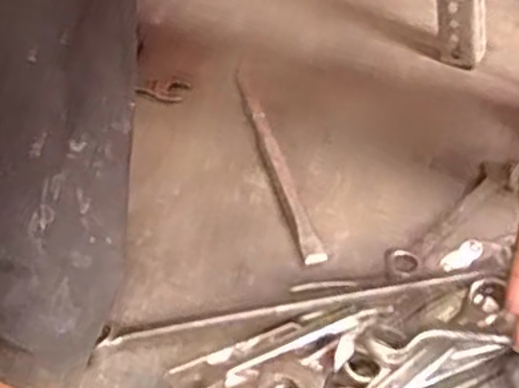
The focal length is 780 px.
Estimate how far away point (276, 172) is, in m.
0.76
